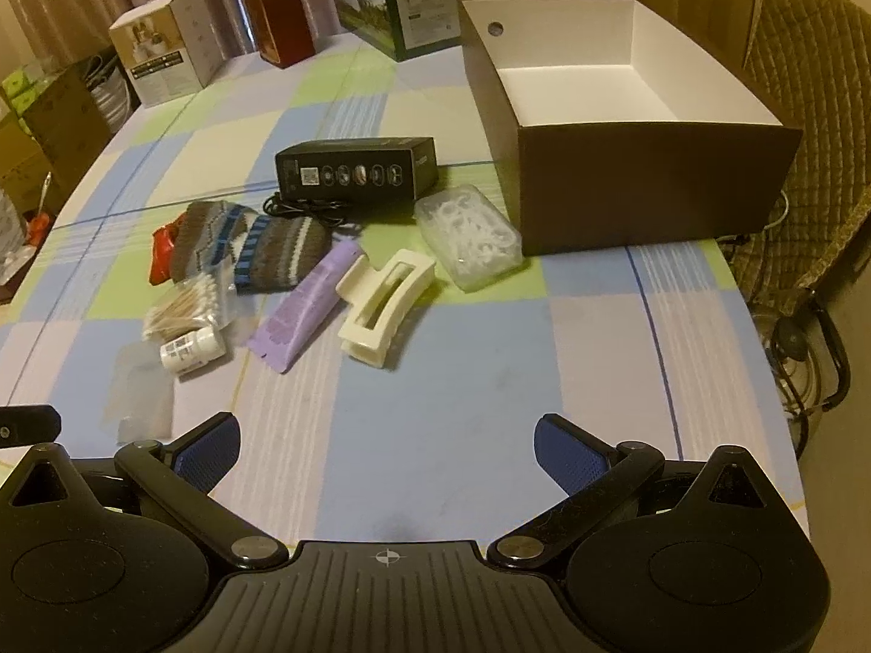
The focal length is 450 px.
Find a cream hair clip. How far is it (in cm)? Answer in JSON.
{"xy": [384, 307], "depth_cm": 31.5}
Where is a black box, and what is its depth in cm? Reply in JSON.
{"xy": [355, 173], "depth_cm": 36.6}
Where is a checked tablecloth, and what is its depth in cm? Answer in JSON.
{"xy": [479, 373], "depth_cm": 29.1}
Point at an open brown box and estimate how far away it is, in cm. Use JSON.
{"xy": [648, 181], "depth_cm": 27.3}
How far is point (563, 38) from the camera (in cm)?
48.4
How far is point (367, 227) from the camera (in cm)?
40.1
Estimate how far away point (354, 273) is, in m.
0.32
